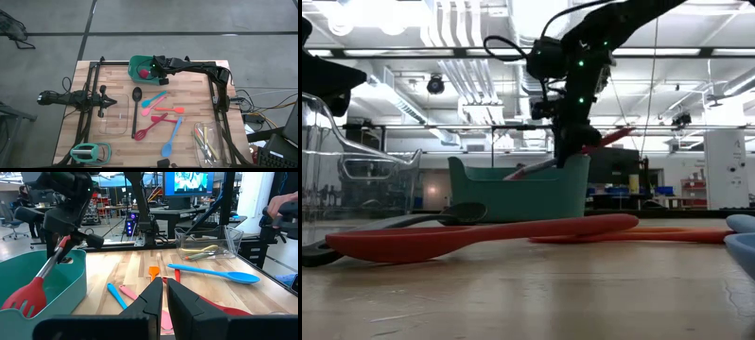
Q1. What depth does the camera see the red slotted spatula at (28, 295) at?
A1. 270 millimetres.

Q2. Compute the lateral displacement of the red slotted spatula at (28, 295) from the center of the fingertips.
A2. 232 millimetres left.

